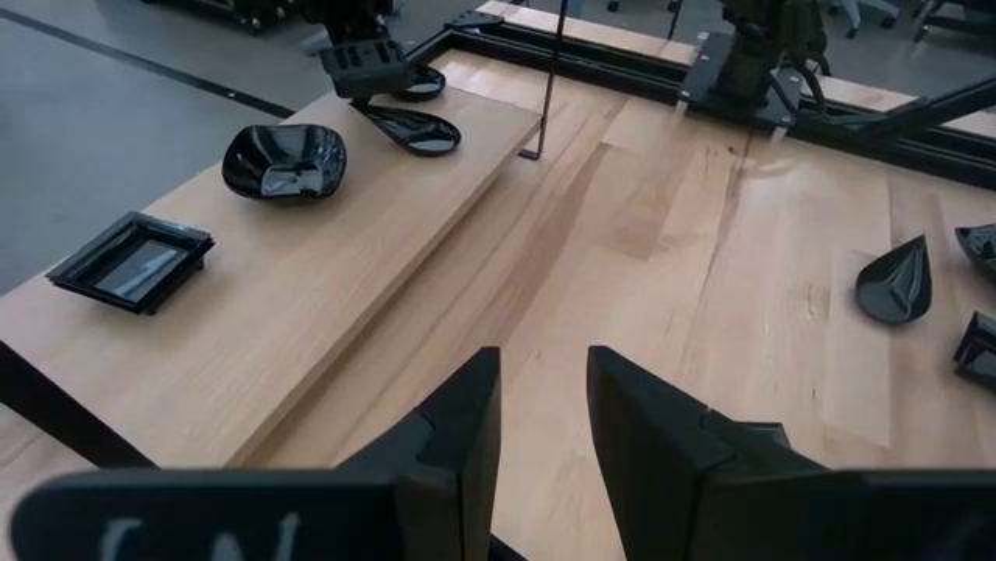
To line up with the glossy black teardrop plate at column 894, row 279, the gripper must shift right.
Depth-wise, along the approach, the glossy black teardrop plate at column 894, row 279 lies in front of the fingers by 269 millimeters.
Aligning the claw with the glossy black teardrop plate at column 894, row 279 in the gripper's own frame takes 293 millimeters right and 73 millimeters down.
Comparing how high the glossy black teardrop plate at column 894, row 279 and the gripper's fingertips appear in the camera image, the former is higher.
